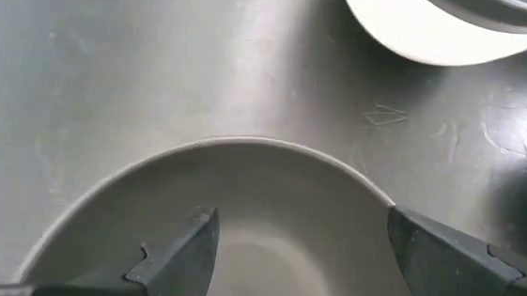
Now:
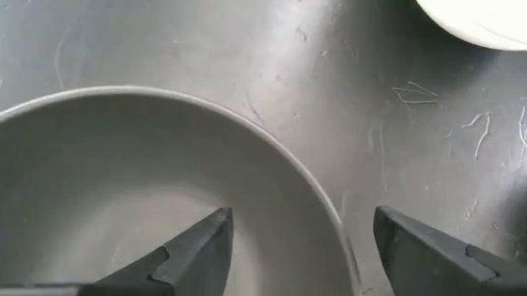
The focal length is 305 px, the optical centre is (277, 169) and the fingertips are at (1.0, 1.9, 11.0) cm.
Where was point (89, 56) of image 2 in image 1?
[69, 136]
